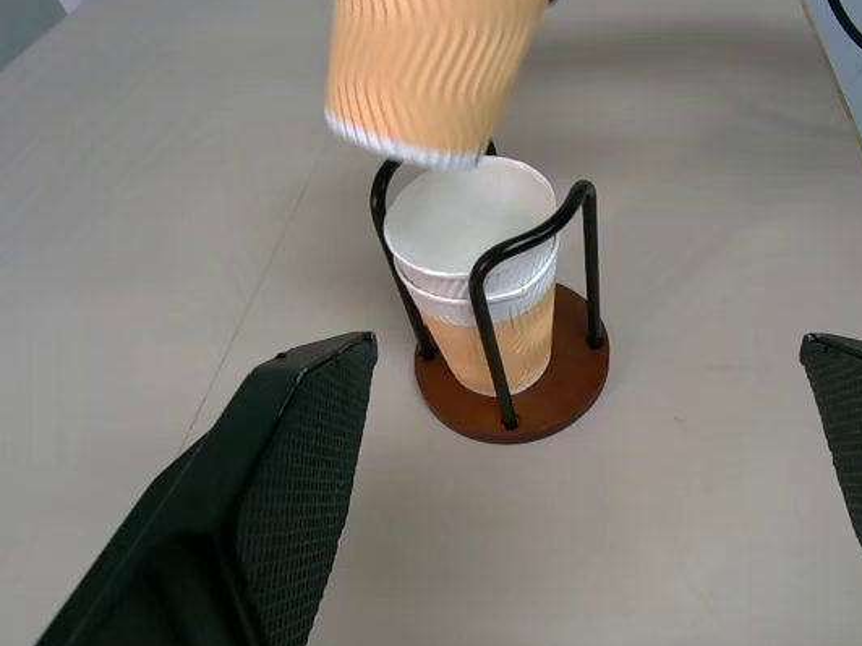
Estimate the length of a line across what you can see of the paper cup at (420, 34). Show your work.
True size ≈ 6.1 cm
Endpoints: (333, 27), (529, 43)
Apparent size = √((529 − 333)² + (43 − 27)²) = 197 px
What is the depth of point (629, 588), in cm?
26.4
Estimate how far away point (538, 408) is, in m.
0.313
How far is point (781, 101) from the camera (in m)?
0.457
